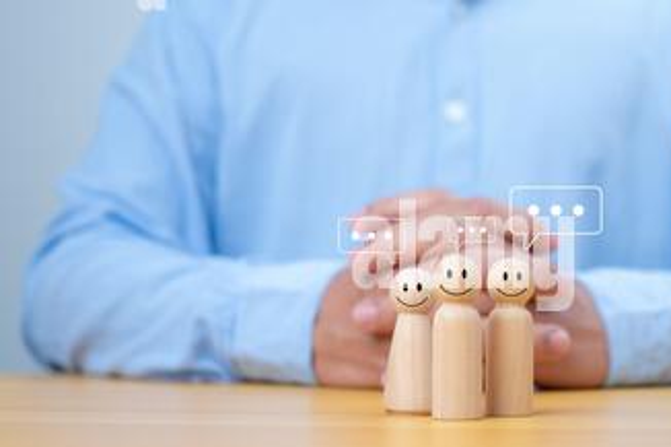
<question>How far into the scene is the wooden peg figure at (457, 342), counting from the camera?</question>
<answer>4.0 feet</answer>
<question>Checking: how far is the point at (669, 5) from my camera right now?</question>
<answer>6.0 feet</answer>
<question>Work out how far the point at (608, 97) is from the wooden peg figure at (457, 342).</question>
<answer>2.0 feet</answer>
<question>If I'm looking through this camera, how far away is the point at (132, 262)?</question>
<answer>5.4 feet</answer>
